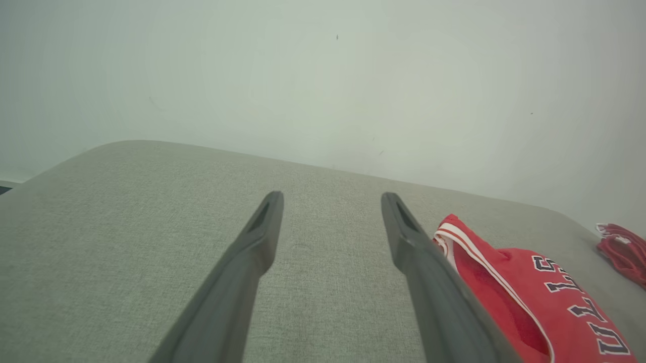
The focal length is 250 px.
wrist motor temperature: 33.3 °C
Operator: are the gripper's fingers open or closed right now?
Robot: open
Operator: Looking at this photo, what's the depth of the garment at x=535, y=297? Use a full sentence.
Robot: The garment at x=535, y=297 lies at roughly 24.8 centimetres from the camera.
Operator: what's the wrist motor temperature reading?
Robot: 33.3 °c
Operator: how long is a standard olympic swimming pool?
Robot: 50 metres
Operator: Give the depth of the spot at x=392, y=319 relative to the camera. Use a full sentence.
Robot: In camera coordinates, the spot at x=392, y=319 has a depth of 22.2 centimetres.
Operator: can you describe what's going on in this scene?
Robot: two dark gripper fingers reach out over a plain grey surface with a pale wall behind it. a piece of fabric with lettering lies loosely on the right, and another bundled item sits further back at the right edge. the left side of the surface is mostly empty.
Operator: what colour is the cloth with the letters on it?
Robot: red with white trim
